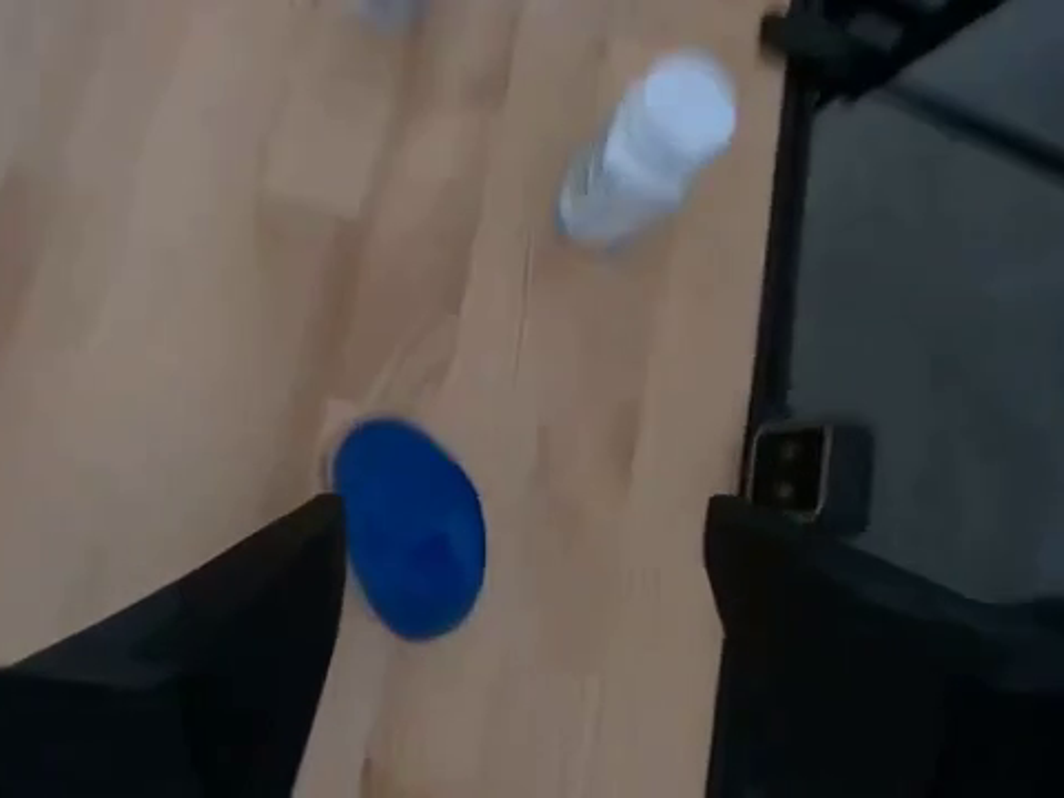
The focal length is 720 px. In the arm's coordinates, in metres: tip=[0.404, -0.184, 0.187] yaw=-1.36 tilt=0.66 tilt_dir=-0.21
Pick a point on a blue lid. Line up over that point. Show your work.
Blue lid: at (411, 528)
Spot straight below the gripper: (396, 557)
Offset right in the picture ~ 0.004 m
Offset up in the picture ~ 0.008 m
Picture right, in the arm's axes = (cos(yaw), sin(yaw)) = (cos(-1.36), sin(-1.36)) = (0.209, -0.978)
Picture up, in the arm's axes = (-sin(yaw), cos(yaw)) = (0.978, 0.209)
Move = offset right * picture right + offset up * picture up = 0.004 * (0.209, -0.978) + 0.008 * (0.978, 0.209) = (0.009, -0.002) m
New position = tip + move = (0.404, -0.184) + (0.009, -0.002) = (0.413, -0.186) m
Distance to move = sqrt(0.009**2 + (-0.002)**2) = 0.009 m
Lined up before the move (within 0.02 m)? 0.009 < 0.02, so yes
